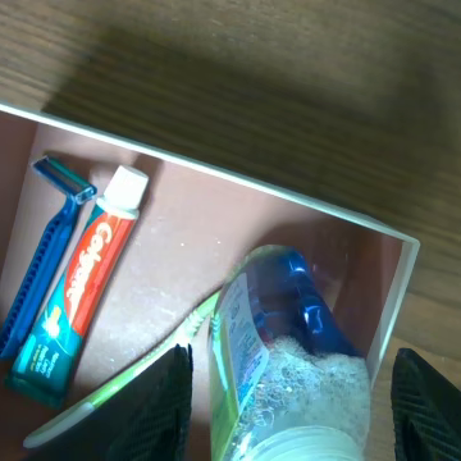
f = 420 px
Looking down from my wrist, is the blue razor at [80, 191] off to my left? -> yes
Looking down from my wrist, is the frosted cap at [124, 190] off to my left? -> yes
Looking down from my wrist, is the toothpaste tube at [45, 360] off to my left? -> yes
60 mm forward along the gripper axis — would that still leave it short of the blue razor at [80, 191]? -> yes
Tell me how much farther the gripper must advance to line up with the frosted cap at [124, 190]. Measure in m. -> 0.128 m
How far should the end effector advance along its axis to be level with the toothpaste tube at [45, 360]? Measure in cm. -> 10.4 cm
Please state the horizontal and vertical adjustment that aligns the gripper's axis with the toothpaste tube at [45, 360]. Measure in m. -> left 0.136 m, then down 0.089 m
